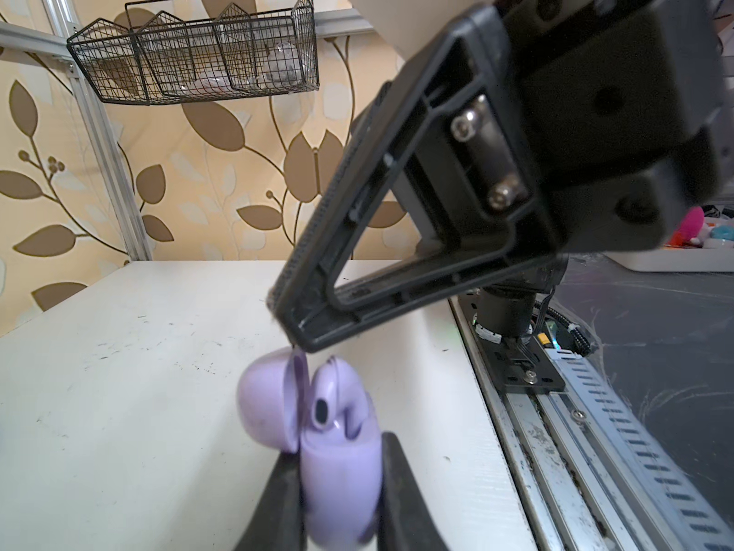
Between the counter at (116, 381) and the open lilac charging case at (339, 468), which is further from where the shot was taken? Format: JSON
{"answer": "counter"}

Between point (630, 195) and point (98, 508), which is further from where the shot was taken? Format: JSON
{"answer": "point (98, 508)"}

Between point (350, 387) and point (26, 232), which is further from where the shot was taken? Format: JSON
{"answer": "point (26, 232)"}

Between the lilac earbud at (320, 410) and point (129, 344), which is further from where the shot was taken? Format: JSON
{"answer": "point (129, 344)"}

